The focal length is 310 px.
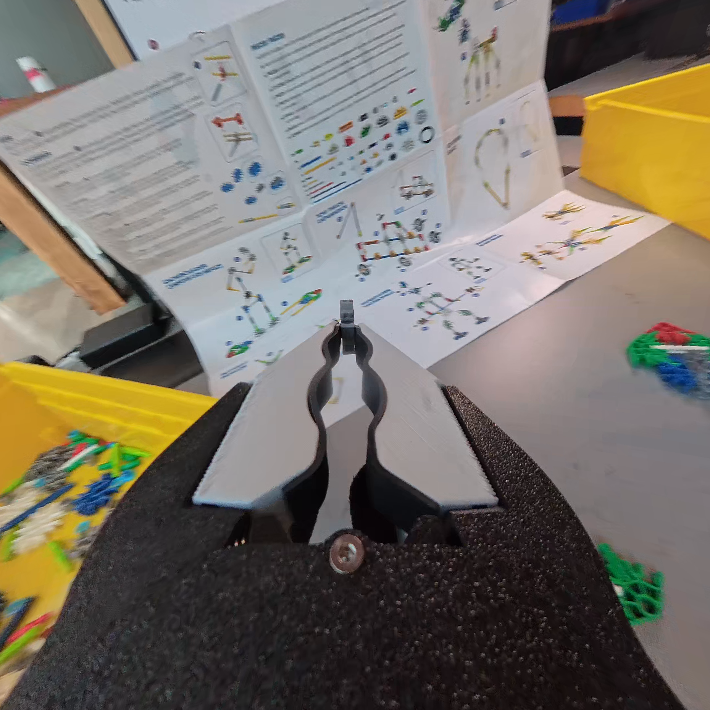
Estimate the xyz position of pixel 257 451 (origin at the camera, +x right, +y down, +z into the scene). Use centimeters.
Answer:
(-2.4, 2.4, 7.4)

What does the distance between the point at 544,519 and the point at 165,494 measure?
0.078 m

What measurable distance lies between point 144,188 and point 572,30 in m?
3.614

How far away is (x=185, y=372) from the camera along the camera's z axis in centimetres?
36.4

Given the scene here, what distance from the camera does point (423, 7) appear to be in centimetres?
30.3

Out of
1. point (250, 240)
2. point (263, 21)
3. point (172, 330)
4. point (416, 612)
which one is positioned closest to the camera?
point (416, 612)

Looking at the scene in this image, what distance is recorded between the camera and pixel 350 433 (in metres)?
0.259

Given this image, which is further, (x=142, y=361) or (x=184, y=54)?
(x=142, y=361)

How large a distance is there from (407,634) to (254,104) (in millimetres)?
344

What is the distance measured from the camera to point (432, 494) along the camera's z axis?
0.065 m

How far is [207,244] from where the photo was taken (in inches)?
12.68

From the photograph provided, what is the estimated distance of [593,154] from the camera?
1.504ft

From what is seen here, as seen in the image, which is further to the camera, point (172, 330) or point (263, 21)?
point (172, 330)

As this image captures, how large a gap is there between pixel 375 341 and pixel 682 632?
0.201 meters

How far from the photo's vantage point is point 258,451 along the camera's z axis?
74 millimetres

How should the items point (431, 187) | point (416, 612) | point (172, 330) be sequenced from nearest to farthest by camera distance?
1. point (416, 612)
2. point (431, 187)
3. point (172, 330)

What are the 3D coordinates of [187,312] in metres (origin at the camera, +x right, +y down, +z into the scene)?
(-0.199, -0.050, 0.365)

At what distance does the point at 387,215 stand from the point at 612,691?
41.9 cm

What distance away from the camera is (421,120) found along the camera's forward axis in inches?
13.69

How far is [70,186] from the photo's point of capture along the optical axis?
0.786ft

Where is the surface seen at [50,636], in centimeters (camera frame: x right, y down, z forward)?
(-4.6, 4.3, 4.6)

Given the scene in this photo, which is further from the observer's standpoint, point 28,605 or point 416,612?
point 28,605

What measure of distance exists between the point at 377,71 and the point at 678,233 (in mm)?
371
